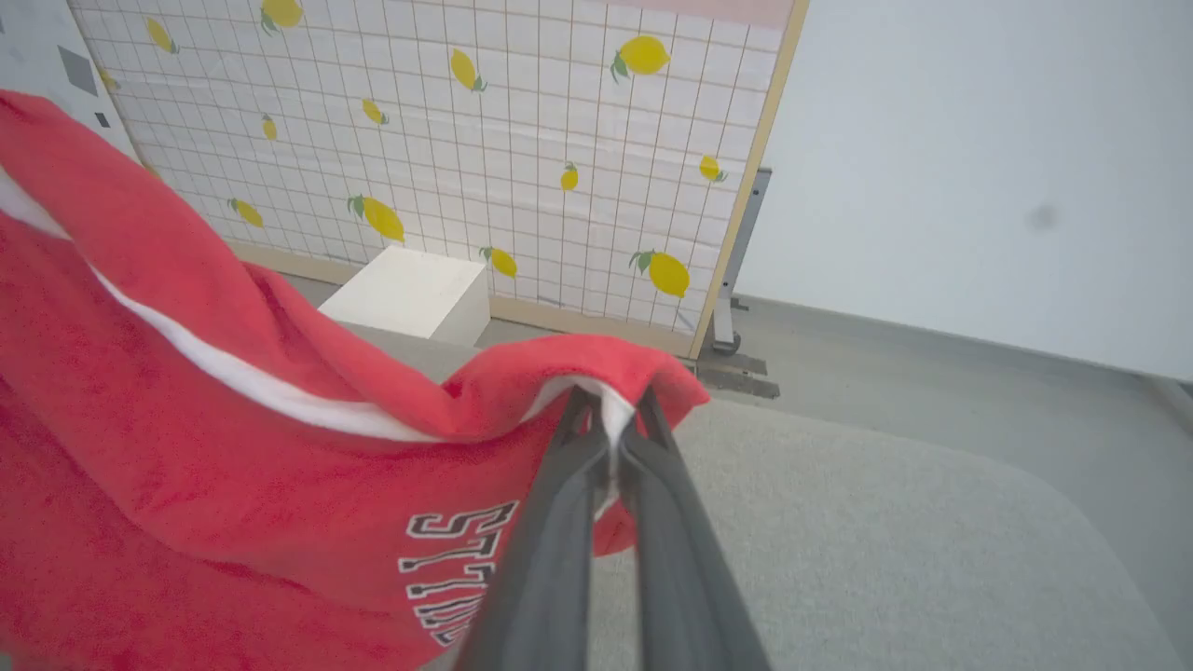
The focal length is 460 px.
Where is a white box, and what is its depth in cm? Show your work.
Position in the image: (416, 294)
Edge pixels: (350, 280), (489, 307)
Size in the image = sqrt((489 - 350)^2 + (307 - 280)^2) = 142 px
Real size ≈ 27.2 cm
Depth = focal length * real size / size in the image = 460 * 27.2 / 142 = 88.1 cm
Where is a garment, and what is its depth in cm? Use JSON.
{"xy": [263, 490], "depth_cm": 13.6}
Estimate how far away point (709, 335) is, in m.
1.00
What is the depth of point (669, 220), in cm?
81.2
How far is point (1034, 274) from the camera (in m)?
0.90
